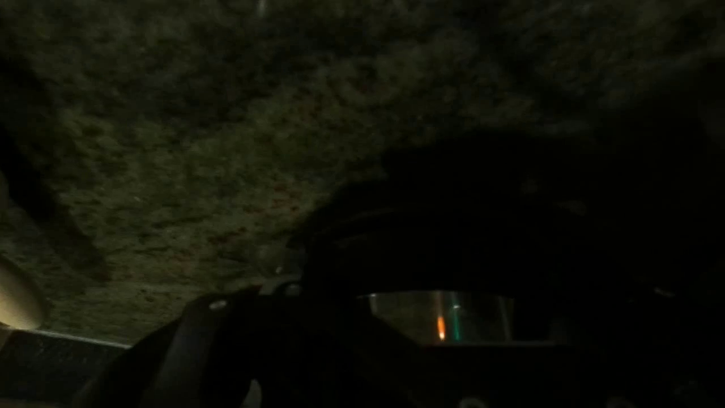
Q: Looking from the camera, how much further away is the spot at pixel (382,154) than the spot at pixel (330,46)?
A: 3.4 cm
Q: the spot at pixel (119,165) or the spot at pixel (197,287) nearer to camera
A: the spot at pixel (119,165)
Q: closer one? the spot at pixel (265,46) / the spot at pixel (141,187)
A: the spot at pixel (265,46)
